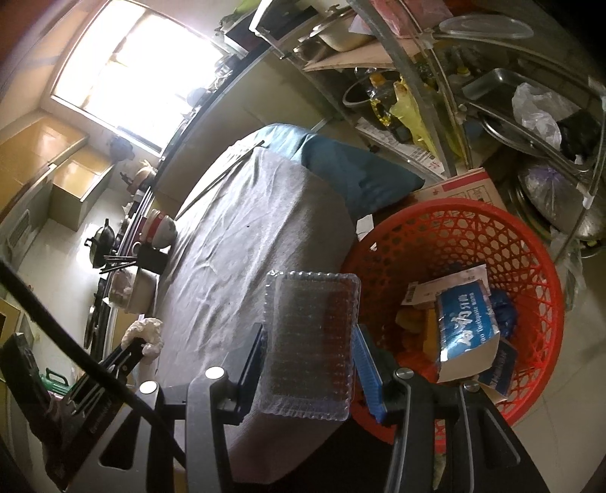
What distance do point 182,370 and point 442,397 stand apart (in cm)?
39.6

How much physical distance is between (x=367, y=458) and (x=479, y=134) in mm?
809

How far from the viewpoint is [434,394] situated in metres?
0.063

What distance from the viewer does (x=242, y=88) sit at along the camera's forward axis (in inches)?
44.29

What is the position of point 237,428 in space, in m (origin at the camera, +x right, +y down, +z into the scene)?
(-0.077, 0.179, 0.204)

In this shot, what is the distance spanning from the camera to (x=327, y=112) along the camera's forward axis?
4.483ft

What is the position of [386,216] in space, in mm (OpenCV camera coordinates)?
(142, -89, 391)

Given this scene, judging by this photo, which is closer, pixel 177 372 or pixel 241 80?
pixel 177 372

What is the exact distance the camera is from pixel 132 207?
1.507 metres

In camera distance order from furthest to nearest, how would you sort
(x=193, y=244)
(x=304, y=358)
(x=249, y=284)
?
(x=193, y=244) → (x=249, y=284) → (x=304, y=358)

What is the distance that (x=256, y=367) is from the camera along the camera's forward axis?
86 mm

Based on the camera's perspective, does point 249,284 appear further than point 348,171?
No

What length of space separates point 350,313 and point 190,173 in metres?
1.746

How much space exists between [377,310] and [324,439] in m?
0.173

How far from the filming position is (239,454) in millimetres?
192

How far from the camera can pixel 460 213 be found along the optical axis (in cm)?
19.6

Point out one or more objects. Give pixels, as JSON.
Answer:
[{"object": "clear ribbed plastic tray", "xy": [309, 341]}]

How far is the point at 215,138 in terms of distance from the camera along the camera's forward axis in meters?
1.325
